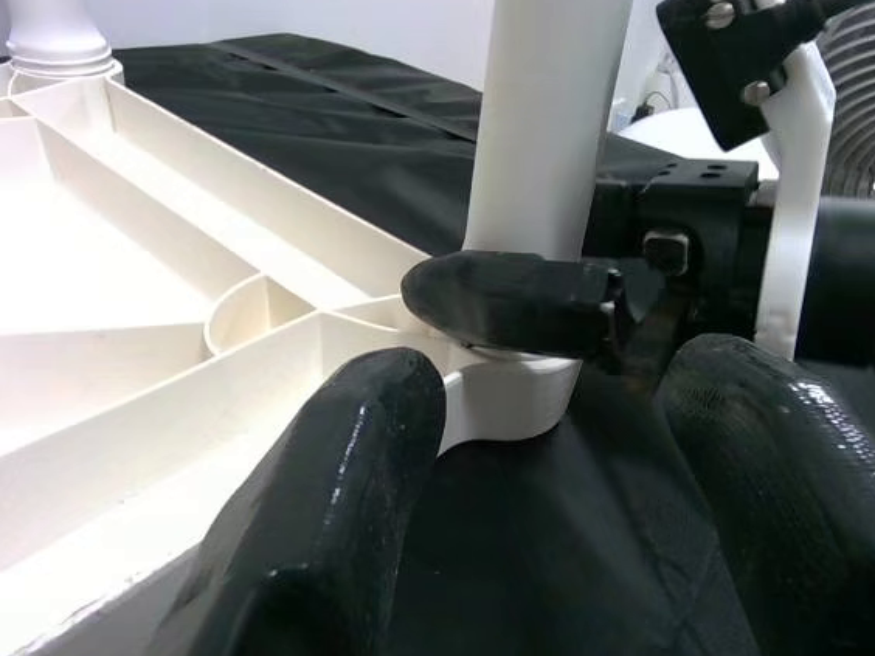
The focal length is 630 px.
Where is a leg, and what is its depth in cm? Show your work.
Location: (551, 110)
Edge pixels: (485, 93), (608, 108)
Apparent span = sqrt((608 - 485)**2 + (108 - 93)**2) = 124 px
Real span ~ 3.2 cm
Distance = focal length * real span / apparent span = 630 * 3.2 / 124 = 16.3 cm
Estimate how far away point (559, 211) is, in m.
0.168
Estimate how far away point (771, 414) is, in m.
0.070
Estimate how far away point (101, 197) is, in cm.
26.5
